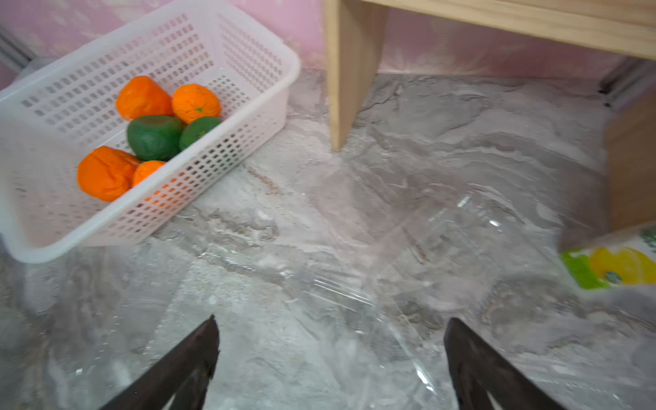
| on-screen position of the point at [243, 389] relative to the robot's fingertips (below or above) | Below. |
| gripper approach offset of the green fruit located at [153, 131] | 0.246 meters. |
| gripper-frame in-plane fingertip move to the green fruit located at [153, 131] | 0.233 meters to the left; 0.028 meters up. |
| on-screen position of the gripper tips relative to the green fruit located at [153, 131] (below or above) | Below. |
